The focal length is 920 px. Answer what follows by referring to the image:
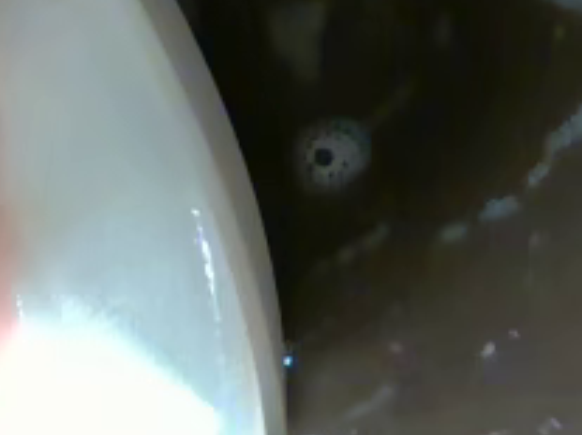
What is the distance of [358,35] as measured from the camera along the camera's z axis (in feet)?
0.280

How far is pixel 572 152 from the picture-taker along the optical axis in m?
0.084

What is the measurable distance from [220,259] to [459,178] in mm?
27

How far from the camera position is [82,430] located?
0.114 metres

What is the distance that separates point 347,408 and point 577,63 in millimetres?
47

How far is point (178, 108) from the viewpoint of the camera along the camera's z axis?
0.302ft

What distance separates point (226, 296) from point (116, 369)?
0.019m

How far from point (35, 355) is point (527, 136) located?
65 millimetres

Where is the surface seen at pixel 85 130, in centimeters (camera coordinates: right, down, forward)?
(-2.2, -0.9, 9.6)

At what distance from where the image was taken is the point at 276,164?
9.4 cm

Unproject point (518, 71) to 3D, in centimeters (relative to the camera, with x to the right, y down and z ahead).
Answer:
(2.1, -1.3, 8.2)

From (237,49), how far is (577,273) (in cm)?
4.0

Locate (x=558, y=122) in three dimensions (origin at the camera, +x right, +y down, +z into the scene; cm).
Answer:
(2.4, -0.9, 8.3)

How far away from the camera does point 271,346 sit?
10.2cm

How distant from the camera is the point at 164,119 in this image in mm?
93

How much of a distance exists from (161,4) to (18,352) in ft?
0.161

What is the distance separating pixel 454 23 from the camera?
3.23 inches

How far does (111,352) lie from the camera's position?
0.356 feet
